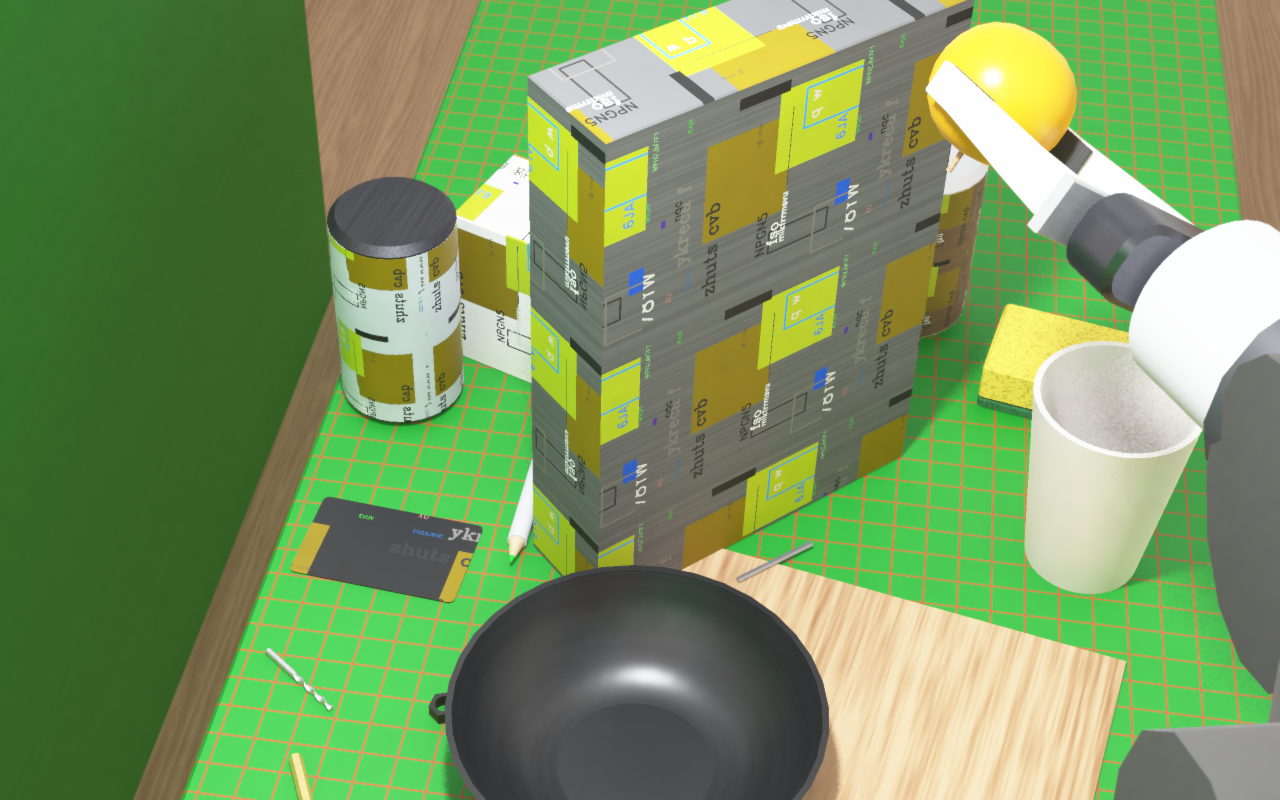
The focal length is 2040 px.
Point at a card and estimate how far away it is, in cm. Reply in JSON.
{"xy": [387, 549], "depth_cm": 103.4}
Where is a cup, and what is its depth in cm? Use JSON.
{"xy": [1091, 486], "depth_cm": 96.4}
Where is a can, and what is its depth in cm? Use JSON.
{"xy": [397, 298], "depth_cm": 103.8}
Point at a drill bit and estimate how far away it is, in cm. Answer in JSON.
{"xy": [296, 677], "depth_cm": 97.0}
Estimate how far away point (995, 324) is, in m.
1.176
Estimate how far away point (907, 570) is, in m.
1.034
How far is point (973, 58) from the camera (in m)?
0.810
